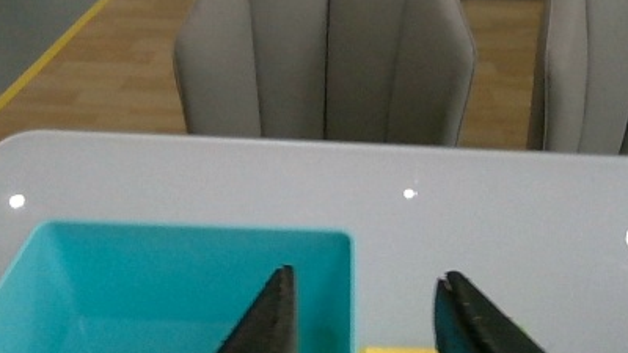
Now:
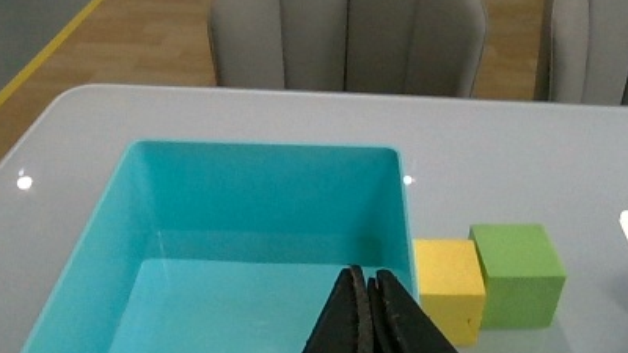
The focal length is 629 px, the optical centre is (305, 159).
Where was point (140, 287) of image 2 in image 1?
out of view
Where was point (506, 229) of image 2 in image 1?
hidden
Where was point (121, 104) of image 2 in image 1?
[67, 152]
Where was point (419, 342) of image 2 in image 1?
on the gripper
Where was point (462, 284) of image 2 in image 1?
out of view
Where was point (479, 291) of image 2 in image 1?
out of view
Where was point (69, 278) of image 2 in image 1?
out of view
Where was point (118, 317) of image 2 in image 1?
out of view
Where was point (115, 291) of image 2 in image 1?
out of view
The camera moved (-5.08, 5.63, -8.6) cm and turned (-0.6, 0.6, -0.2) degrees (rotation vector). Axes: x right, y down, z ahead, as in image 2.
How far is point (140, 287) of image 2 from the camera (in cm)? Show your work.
In image 1: out of view, so can't triangulate
Depth by eye ≈ 54.7 cm
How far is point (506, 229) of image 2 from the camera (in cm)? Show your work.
In image 1: hidden, so can't triangulate
Depth by eye ≈ 51.3 cm
